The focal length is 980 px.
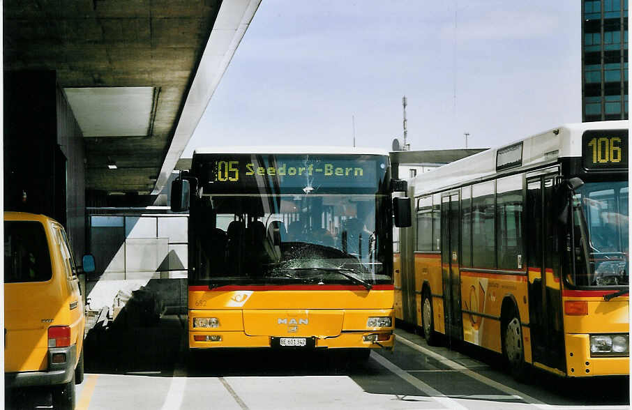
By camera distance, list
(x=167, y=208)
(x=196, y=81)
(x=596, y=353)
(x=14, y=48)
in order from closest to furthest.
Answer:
(x=596, y=353), (x=14, y=48), (x=196, y=81), (x=167, y=208)

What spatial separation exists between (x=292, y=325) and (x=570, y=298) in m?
3.78

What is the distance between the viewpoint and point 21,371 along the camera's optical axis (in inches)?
319

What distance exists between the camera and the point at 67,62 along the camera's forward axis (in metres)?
16.2

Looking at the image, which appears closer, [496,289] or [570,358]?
[570,358]

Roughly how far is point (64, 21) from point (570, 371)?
26.4ft

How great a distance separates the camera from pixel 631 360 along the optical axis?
23.1ft

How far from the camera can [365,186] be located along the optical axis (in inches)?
492

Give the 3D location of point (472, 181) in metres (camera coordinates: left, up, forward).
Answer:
(-2.16, 0.32, 13.48)

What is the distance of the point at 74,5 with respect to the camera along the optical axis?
12414 mm

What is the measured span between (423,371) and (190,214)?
12.0 ft

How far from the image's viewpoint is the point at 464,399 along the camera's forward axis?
10195 mm

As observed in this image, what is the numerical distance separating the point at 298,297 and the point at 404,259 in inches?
244

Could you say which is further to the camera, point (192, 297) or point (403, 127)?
point (403, 127)

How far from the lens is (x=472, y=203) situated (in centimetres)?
1338

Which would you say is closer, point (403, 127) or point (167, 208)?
point (167, 208)

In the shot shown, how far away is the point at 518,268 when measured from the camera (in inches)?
444

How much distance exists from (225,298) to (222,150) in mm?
1892

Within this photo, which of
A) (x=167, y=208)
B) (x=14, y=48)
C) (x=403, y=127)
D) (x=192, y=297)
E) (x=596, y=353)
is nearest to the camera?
(x=596, y=353)

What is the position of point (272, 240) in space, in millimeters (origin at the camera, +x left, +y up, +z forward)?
(543, -447, 12148)

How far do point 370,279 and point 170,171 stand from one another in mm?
30959

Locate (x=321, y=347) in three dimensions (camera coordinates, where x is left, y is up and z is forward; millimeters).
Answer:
(-65, -1778, 12156)

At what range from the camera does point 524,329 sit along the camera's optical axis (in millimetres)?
11094
